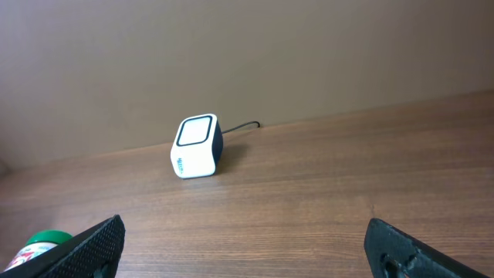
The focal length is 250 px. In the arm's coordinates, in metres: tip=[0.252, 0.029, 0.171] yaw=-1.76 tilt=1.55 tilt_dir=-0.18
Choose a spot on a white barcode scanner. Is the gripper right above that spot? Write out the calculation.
White barcode scanner: at (197, 144)
Where the gripper would land: below the picture
Error right in the picture ≈ -0.129 m
Error up in the picture ≈ 0.365 m
Picture right, in the arm's axes = (cos(yaw), sin(yaw)) = (cos(-1.76), sin(-1.76)) = (-0.188, -0.982)
Picture up, in the arm's axes = (-sin(yaw), cos(yaw)) = (0.982, -0.188)
Move = error right * picture right + error up * picture up = -0.129 * (-0.188, -0.982) + 0.365 * (0.982, -0.188) = (0.383, 0.058) m
Goal = tip + move = (0.252, 0.029) + (0.383, 0.058) = (0.635, 0.087) m
Length of the move = sqrt(0.383^2 + 0.058^2) = 0.387 m
Lined up (within 0.02 m)? 0.387 >= 0.02, so no
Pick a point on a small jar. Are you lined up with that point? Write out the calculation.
Small jar: at (49, 239)
Where the gripper would land: below the picture
Error right in the picture ≈ -0.309 m
Error up in the picture ≈ 0.171 m
Picture right, in the arm's axes = (cos(yaw), sin(yaw)) = (cos(-1.76), sin(-1.76)) = (-0.188, -0.982)
Picture up, in the arm's axes = (-sin(yaw), cos(yaw)) = (0.982, -0.188)
Move = error right * picture right + error up * picture up = -0.309 * (-0.188, -0.982) + 0.171 * (0.982, -0.188) = (0.226, 0.271) m
Goal = tip + move = (0.252, 0.029) + (0.226, 0.271) = (0.478, 0.300) m
Length of the move = sqrt(0.226^2 + 0.271^2) = 0.353 m
Lined up (within 0.02 m)? 0.353 >= 0.02, so no
